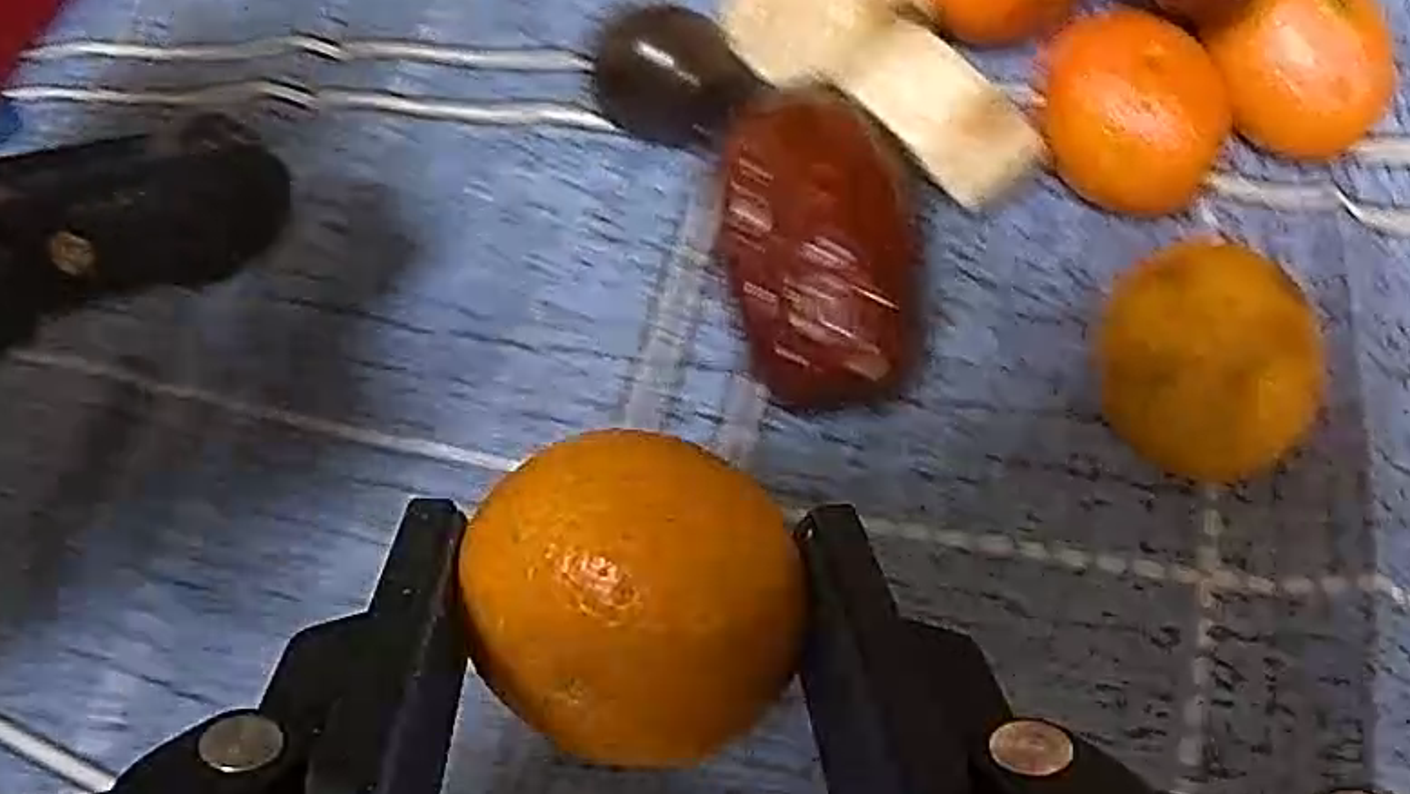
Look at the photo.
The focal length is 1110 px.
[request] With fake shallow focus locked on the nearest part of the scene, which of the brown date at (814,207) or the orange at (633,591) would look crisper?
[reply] the orange
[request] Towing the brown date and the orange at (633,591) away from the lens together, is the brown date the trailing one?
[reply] no
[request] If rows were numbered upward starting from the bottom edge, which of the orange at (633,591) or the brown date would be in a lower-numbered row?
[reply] the orange
